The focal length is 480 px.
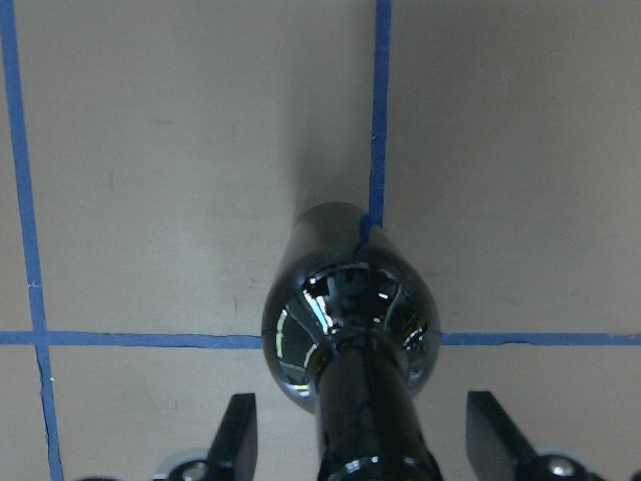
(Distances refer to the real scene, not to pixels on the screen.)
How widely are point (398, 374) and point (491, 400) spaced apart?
0.029 m

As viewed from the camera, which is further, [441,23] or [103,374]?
[103,374]

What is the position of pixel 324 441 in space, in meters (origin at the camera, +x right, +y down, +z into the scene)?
(0.001, 0.053, 0.127)

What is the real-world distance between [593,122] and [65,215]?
0.365 meters

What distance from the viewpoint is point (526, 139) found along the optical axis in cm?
32.5

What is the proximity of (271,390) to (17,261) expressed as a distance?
0.665ft

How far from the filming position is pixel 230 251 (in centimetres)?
33.9

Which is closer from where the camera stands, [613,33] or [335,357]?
[335,357]

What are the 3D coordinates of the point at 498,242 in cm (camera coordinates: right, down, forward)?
(12.6, 0.1, 34.1)

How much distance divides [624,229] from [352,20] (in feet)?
0.782

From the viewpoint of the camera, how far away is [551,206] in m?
0.336

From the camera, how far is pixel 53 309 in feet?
1.137

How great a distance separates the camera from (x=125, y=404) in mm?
363

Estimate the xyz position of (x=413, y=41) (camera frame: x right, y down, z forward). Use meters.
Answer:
(0.060, -0.129, 0.311)

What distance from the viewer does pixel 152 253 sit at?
1.111ft

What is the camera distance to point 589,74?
1.040 feet

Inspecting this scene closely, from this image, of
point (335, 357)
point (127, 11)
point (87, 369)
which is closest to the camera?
point (335, 357)

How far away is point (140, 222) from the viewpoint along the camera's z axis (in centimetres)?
33.4

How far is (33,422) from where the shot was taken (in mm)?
365

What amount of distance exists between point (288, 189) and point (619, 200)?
232 millimetres

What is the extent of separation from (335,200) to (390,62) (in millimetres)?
98

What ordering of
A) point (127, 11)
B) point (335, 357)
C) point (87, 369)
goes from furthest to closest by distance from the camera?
point (87, 369) > point (127, 11) > point (335, 357)

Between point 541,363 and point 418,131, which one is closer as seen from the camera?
point 418,131
